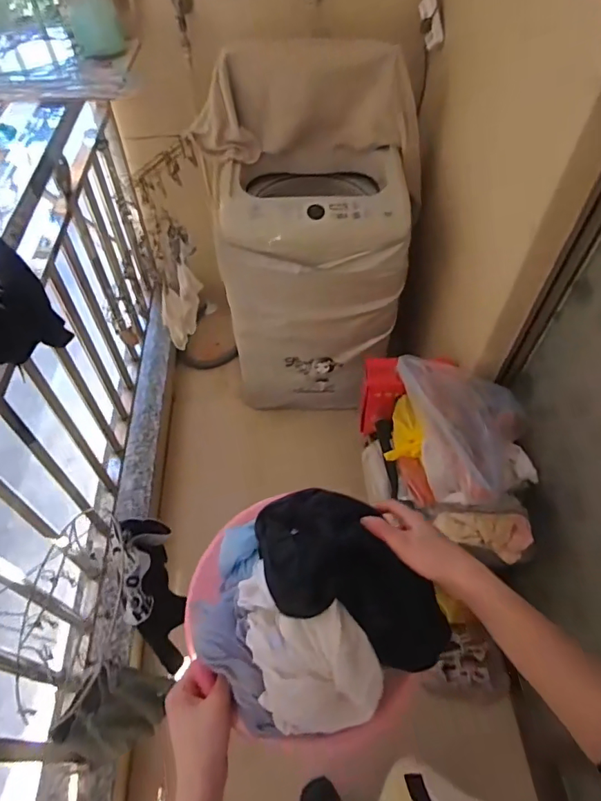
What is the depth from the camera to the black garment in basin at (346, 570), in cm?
52.0
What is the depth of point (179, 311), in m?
1.317
